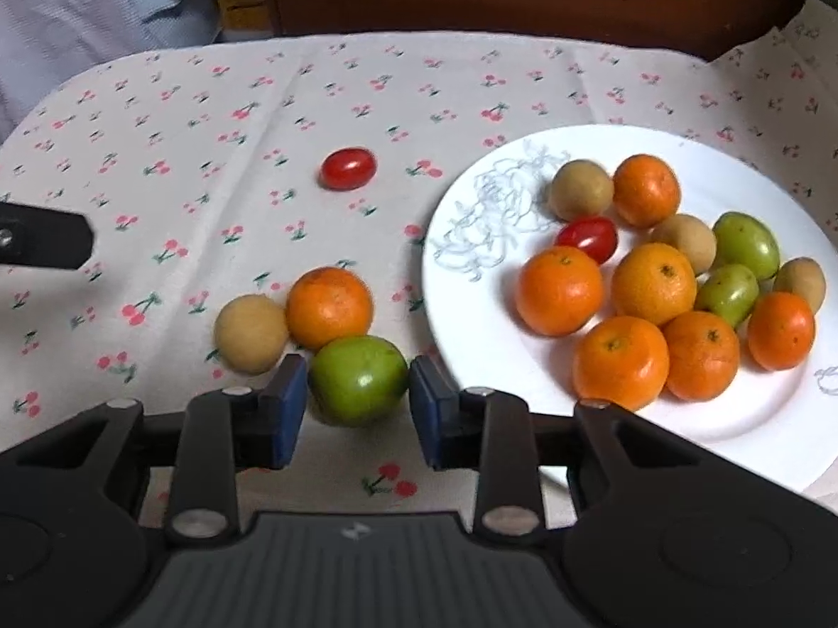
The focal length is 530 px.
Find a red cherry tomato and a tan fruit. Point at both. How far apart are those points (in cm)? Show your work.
Red cherry tomato: pixel (348, 168), depth ≈ 25.3 cm
Tan fruit: pixel (250, 333), depth ≈ 18.2 cm
Difference in the image plane ≈ 7.5 cm
Depth difference = 25.3 - 18.2 = 7.1 cm
Straight-line distance = sqrt(difference in the image plane^2 + depth difference^2) = sqrt(7.5^2 + 7.1^2) = 10.3 cm
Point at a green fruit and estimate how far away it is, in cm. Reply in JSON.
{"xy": [358, 379], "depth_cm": 13.8}
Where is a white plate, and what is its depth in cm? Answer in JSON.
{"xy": [738, 420], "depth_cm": 14.5}
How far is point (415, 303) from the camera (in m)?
0.209
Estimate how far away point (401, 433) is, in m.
0.170
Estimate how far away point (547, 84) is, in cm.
31.4
